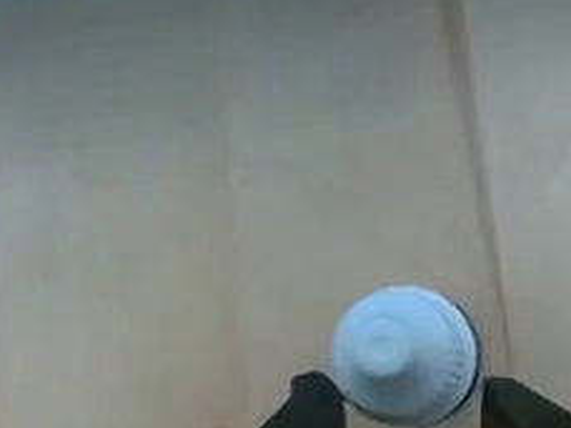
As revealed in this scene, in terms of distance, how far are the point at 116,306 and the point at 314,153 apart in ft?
0.143

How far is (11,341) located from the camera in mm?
148

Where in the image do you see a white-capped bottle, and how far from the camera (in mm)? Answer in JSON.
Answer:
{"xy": [404, 356], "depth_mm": 104}

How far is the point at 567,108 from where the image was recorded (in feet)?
0.429

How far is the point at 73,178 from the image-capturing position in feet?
0.498

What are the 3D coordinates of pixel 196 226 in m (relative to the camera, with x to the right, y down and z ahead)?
(-0.015, 0.002, 0.143)

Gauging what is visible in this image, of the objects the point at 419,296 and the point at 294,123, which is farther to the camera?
the point at 294,123

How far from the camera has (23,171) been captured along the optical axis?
15.5cm

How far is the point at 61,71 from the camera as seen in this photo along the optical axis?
157 mm

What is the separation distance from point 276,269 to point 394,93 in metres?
0.036

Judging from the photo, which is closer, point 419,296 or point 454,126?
point 419,296

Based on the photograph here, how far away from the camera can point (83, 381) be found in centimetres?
14.3

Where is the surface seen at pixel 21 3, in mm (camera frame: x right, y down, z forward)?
(-50, -40, 162)

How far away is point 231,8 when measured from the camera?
150mm

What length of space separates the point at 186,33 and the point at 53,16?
2.8cm

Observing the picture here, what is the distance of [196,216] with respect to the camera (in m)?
0.144

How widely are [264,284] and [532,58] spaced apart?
0.191ft
